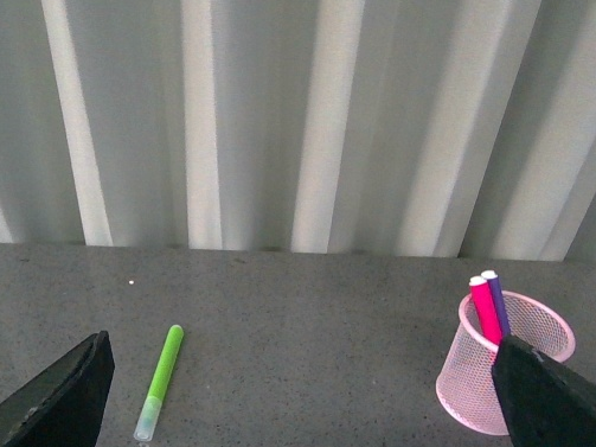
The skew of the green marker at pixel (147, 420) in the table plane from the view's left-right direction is 89°.
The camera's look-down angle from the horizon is 27°.
